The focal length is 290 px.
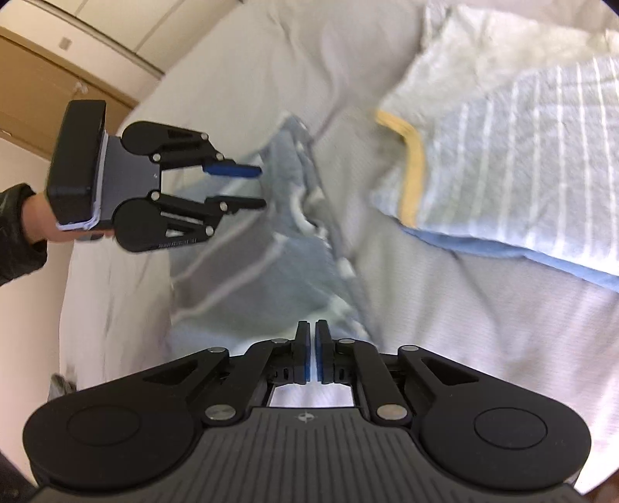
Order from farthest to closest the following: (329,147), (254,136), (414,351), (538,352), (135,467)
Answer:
(254,136), (329,147), (538,352), (414,351), (135,467)

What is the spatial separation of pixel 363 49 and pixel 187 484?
15.04 inches

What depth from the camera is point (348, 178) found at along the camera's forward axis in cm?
22.9

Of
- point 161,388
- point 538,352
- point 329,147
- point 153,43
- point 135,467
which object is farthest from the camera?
point 153,43

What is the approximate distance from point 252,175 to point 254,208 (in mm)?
38

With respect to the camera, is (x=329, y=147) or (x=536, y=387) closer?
(x=536, y=387)

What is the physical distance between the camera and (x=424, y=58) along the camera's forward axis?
203mm

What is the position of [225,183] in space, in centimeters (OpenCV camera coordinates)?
(-11.0, -10.3, 35.2)

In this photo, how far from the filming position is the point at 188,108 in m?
0.542

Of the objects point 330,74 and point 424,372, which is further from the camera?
point 330,74

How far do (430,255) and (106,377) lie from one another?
61.5cm

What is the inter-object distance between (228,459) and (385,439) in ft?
0.100

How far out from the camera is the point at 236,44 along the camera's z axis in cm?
51.0

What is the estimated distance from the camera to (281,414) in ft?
0.188

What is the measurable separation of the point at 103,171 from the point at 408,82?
0.273 metres

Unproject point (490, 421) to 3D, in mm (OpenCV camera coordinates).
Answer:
(40, 35, 48)

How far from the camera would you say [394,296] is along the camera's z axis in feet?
0.577

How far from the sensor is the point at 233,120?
0.403m

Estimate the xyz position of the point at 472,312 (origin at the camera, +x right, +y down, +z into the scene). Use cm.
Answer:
(9.3, 2.8, 14.8)

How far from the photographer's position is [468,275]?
0.155 metres

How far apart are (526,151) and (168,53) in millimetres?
2107

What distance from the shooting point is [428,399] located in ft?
0.204

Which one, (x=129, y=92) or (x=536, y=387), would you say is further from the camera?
(x=129, y=92)
